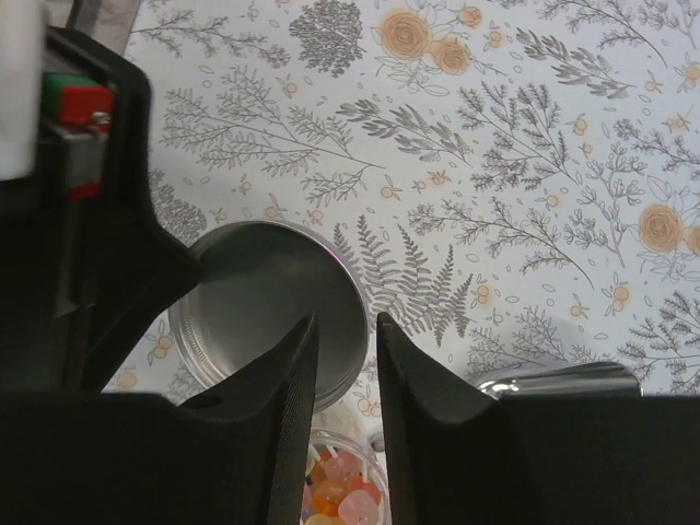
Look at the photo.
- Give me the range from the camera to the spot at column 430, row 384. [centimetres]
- Roughly 8.5 cm.
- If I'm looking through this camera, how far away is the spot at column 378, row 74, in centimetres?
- Roughly 33.3 cm.
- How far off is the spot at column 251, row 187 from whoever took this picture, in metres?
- Roughly 0.317 m.
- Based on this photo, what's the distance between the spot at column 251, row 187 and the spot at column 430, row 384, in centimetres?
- Roughly 26.1 cm.
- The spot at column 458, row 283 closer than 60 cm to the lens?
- Yes.
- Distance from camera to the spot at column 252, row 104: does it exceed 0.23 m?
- Yes.
